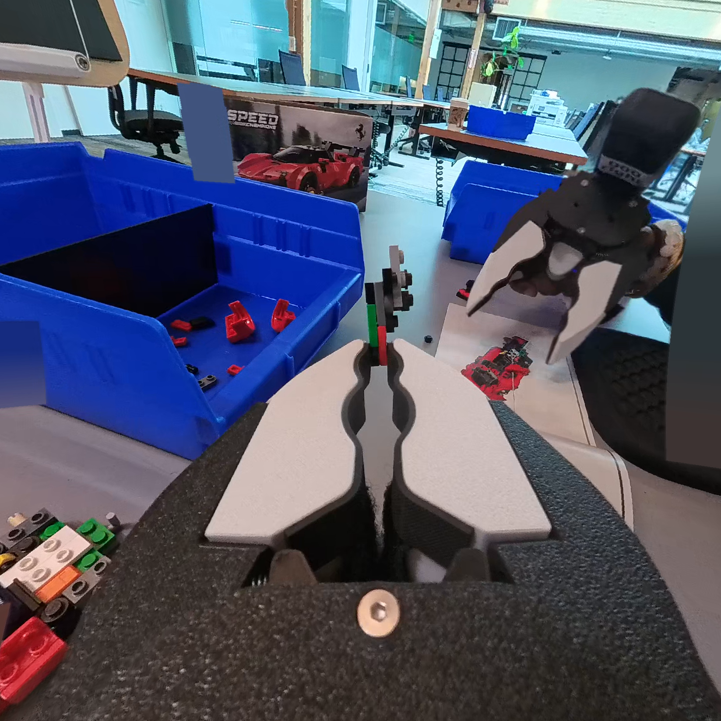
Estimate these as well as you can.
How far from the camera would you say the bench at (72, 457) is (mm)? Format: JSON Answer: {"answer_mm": 199}
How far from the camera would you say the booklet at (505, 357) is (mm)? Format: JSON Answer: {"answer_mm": 316}
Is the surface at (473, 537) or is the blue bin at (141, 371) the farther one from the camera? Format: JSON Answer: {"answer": "blue bin at (141, 371)"}
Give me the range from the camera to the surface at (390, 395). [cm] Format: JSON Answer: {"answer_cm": 26.2}
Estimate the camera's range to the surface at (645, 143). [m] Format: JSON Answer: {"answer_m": 0.208}
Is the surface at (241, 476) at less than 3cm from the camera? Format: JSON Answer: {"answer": false}
